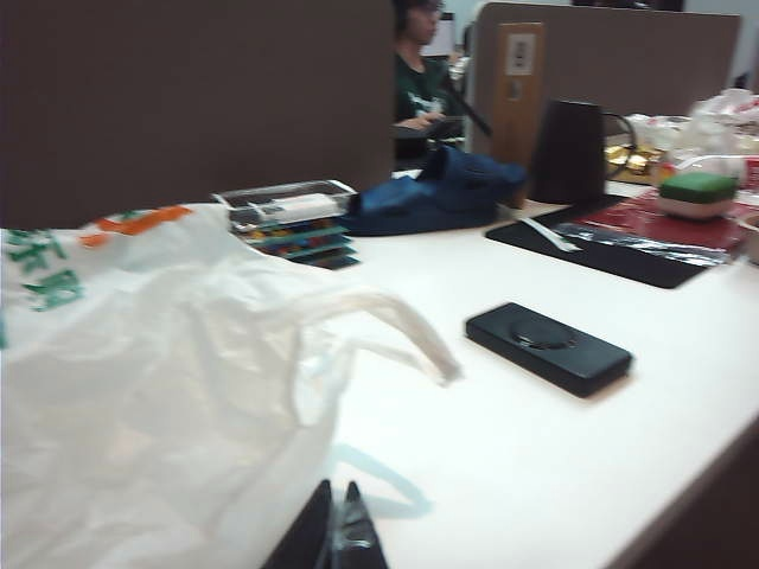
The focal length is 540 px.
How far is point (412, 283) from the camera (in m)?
0.645
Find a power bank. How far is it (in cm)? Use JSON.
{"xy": [575, 360], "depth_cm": 44.1}
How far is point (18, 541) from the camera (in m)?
0.218
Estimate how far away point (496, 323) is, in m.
0.510
